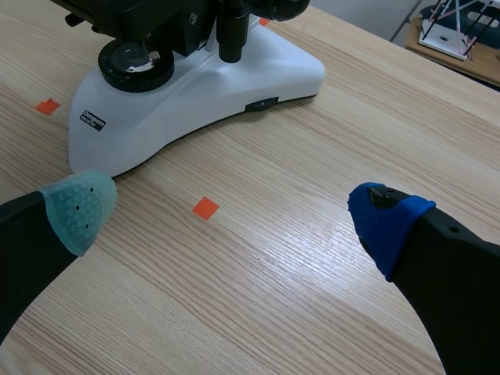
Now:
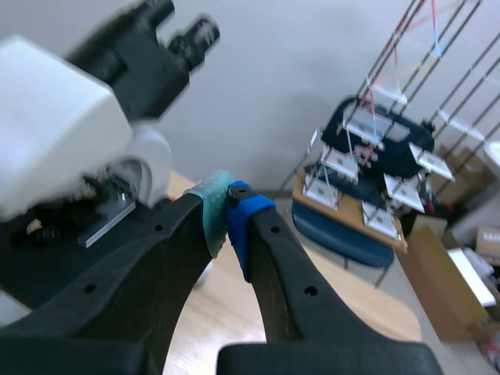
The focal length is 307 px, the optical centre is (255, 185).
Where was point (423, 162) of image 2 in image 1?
out of view
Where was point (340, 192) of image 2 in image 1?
[471, 39]
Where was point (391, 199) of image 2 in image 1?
out of view
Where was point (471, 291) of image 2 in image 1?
out of view
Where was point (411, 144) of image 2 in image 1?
out of view
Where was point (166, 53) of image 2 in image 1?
out of view
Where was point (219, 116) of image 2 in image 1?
out of view
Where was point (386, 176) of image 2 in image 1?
out of view
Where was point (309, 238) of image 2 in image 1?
hidden
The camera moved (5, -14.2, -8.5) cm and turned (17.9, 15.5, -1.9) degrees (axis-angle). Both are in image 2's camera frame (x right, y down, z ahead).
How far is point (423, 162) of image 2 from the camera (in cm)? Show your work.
Same point in image 1: out of view, so can't triangulate
Depth by eye ≈ 112.7 cm
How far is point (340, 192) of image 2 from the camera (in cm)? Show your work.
Same point in image 1: (471, 39)
Lens distortion: too large to triangulate
Depth by eye ≈ 135.3 cm
